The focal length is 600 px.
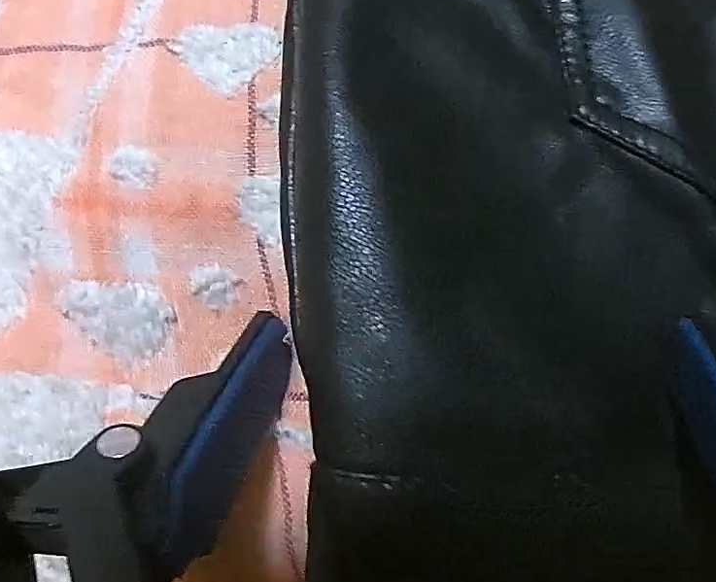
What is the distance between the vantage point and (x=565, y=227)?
106 millimetres

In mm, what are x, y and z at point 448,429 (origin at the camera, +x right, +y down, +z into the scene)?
(14, 23, 94)

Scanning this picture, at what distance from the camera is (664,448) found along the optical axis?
97 millimetres

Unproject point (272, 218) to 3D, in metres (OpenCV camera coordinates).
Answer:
(-0.017, -0.014, 0.117)

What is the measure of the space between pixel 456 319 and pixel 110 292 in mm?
66

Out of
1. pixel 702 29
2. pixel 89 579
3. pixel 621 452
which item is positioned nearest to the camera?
pixel 89 579

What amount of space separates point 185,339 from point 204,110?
50 mm

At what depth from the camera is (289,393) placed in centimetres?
10.8

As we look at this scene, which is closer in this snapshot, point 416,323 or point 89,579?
point 89,579

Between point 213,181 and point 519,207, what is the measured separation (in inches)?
2.41

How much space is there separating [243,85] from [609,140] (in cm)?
8.0

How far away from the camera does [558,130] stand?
11.1 centimetres

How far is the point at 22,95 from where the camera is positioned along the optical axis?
0.404 ft

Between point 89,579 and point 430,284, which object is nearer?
point 89,579

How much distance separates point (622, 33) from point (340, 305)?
0.09 metres

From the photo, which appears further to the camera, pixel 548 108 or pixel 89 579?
pixel 548 108

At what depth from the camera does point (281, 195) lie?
4.54 inches

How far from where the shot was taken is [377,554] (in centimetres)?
9.1

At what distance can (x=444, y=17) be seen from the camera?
114 mm

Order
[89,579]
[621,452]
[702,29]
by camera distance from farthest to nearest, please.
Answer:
[702,29] → [621,452] → [89,579]

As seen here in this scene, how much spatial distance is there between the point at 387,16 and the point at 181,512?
0.321 ft

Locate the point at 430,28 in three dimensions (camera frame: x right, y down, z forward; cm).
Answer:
(1.4, -5.3, 11.3)

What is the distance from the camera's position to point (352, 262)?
0.10 m
